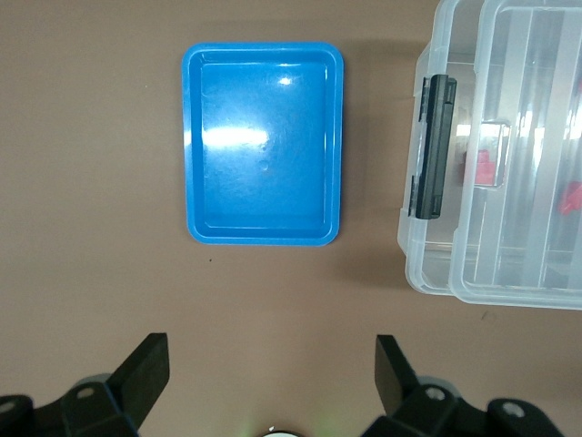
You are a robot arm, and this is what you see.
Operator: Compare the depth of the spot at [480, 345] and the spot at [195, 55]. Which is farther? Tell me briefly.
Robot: That would be the spot at [480, 345].
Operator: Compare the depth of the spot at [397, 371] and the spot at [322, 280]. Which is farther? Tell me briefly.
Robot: That would be the spot at [322, 280].
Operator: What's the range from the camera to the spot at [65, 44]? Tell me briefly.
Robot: Estimated at 599 mm.
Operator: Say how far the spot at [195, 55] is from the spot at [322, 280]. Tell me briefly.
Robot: The distance is about 442 mm.
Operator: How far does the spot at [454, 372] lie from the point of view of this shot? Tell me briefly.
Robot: Somewhere near 670 mm.
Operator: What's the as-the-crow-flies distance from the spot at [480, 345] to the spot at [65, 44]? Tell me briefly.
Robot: It comes to 919 mm.
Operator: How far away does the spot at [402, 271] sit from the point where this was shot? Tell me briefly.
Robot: Looks like 642 mm.
